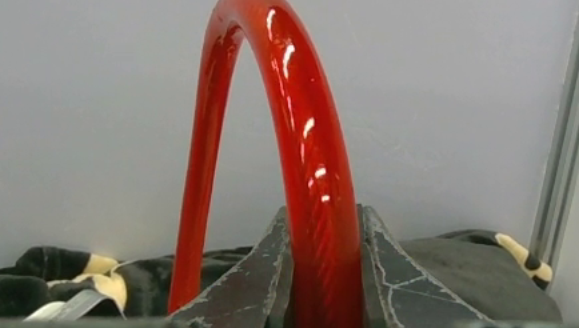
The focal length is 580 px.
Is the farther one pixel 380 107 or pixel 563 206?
pixel 563 206

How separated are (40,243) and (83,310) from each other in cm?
28.5

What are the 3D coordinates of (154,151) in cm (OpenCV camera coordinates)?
(-12.9, -1.3, 56.8)

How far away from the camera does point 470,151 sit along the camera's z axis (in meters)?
0.70

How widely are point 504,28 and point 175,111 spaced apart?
39.7cm

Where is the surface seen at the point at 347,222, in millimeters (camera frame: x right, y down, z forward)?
(11, 11, 111)

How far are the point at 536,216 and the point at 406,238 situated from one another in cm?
21.1

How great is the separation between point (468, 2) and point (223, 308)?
2.076 feet

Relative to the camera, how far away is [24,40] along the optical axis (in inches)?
19.73

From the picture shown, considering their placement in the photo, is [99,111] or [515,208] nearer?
[99,111]

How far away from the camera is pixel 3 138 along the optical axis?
51.9 cm

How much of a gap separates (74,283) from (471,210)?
1.571ft

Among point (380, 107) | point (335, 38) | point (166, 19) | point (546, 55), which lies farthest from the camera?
point (546, 55)

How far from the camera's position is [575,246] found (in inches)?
29.62

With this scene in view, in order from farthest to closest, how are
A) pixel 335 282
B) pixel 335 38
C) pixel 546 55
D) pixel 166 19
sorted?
pixel 546 55
pixel 335 38
pixel 166 19
pixel 335 282

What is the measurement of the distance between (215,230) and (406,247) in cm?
20.3

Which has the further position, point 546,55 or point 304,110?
point 546,55

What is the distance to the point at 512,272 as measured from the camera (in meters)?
0.61

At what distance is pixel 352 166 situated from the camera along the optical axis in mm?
654

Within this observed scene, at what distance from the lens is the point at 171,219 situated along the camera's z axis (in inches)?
23.48

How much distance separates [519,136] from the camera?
0.73 meters

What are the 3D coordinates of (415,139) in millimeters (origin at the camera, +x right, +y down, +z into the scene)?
(150, -29, 672)

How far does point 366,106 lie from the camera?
635mm
